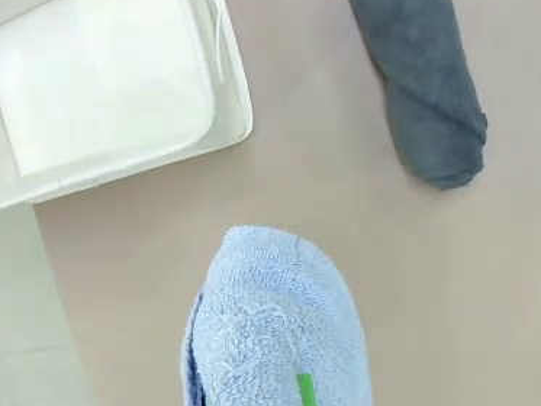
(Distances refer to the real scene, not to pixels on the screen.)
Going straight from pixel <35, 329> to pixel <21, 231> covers 331 millimeters.
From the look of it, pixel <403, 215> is 495 millimeters from the camera.
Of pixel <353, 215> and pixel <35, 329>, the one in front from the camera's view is pixel <353, 215>.
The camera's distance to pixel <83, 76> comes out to 514 millimeters.
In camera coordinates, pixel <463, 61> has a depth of 412 millimeters.
